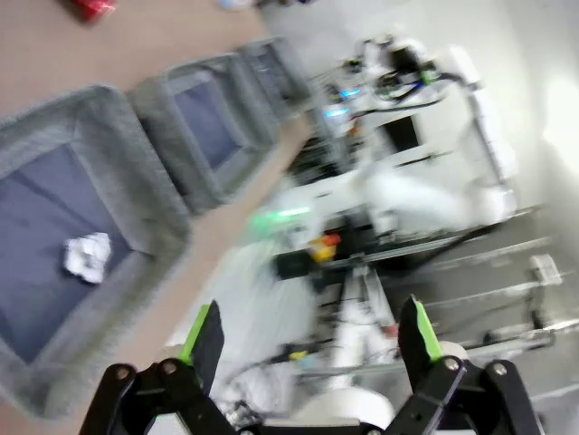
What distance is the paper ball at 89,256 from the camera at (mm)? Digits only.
308

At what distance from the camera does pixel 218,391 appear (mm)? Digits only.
631

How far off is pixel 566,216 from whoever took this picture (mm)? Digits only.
2541

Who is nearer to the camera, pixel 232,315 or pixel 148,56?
pixel 148,56

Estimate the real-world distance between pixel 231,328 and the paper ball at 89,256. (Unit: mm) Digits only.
475

